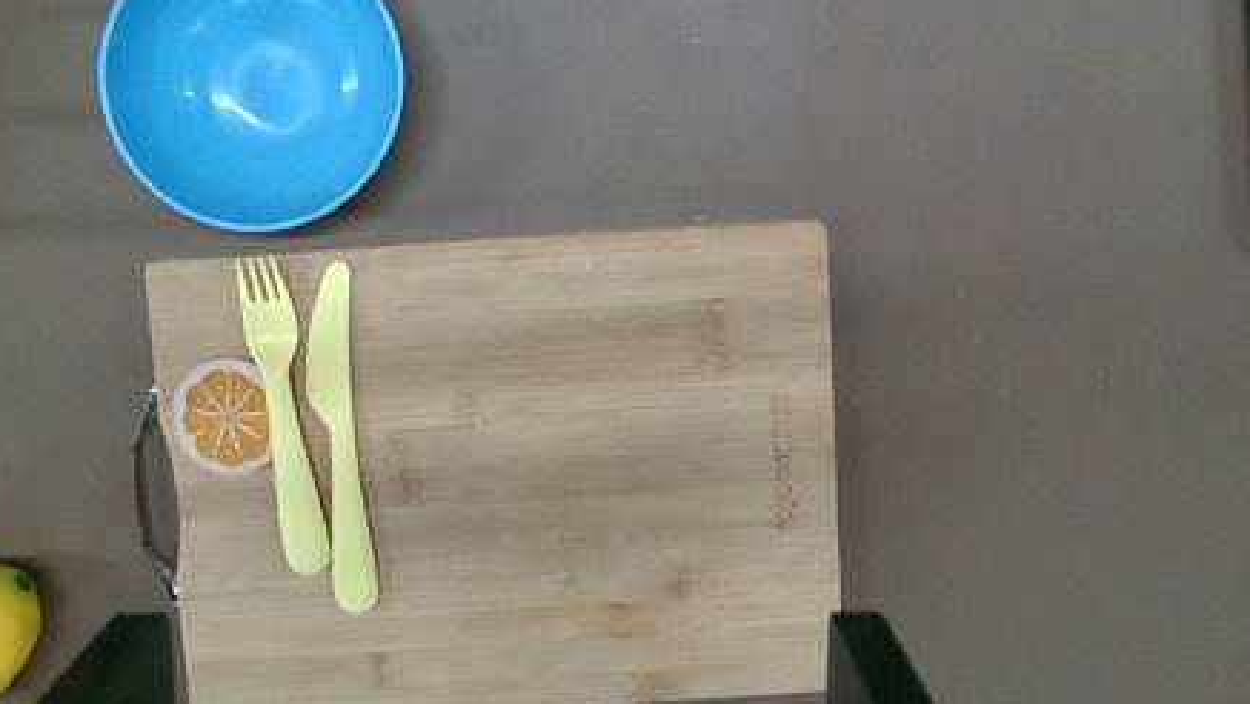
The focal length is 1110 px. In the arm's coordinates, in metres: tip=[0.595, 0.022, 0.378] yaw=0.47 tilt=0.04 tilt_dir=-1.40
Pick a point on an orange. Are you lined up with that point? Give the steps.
Orange: at (215, 413)
Spot straight below the gripper: (560, 253)
Offset right in the image: about -0.169 m
Offset up in the image: about -0.074 m
Image right, in the arm's axes = (cos(yaw), sin(yaw)) = (cos(0.47), sin(0.47)) = (0.892, 0.453)
Image up, in the arm's axes = (-sin(yaw), cos(yaw)) = (-0.453, 0.892)
Move = offset right * image right + offset up * image up = -0.169 * (0.892, 0.453) + (-0.074) * (-0.453, 0.892) = (-0.117, -0.143) m
Target = tip + move = (0.595, 0.022) + (-0.117, -0.143) = (0.478, -0.121) m
Length of the move = sqrt((-0.117)^2 + (-0.143)^2) = 0.185 m
Lined up (within 0.02 m)? 0.185 >= 0.02, so no
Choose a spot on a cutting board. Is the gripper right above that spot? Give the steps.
Cutting board: at (599, 422)
Spot straight below the gripper: (560, 253)
Offset right in the image: about 0.017 m
Offset up in the image: about -0.083 m
Image right, in the arm's axes = (cos(yaw), sin(yaw)) = (cos(0.47), sin(0.47)) = (0.892, 0.453)
Image up, in the arm's axes = (-sin(yaw), cos(yaw)) = (-0.453, 0.892)
Move = offset right * image right + offset up * image up = 0.017 * (0.892, 0.453) + (-0.083) * (-0.453, 0.892) = (0.053, -0.066) m
Target = tip + move = (0.595, 0.022) + (0.053, -0.066) = (0.648, -0.044) m
Length of the move = sqrt(0.053^2 + (-0.066)^2) = 0.085 m
Lined up (within 0.02 m)? 0.085 >= 0.02, so no
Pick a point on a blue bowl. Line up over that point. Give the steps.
Blue bowl: at (250, 47)
Spot straight below the gripper: (560, 253)
Offset right in the image: about -0.143 m
Offset up in the image: about 0.102 m
Image right, in the arm's axes = (cos(yaw), sin(yaw)) = (cos(0.47), sin(0.47)) = (0.892, 0.453)
Image up, in the arm's axes = (-sin(yaw), cos(yaw)) = (-0.453, 0.892)
Move = offset right * image right + offset up * image up = -0.143 * (0.892, 0.453) + 0.102 * (-0.453, 0.892) = (-0.174, 0.026) m
Target = tip + move = (0.595, 0.022) + (-0.174, 0.026) = (0.421, 0.048) m
Length of the move = sqrt((-0.174)^2 + 0.026^2) = 0.176 m
Already lined up (within 0.02 m)? 0.176 >= 0.02, so no
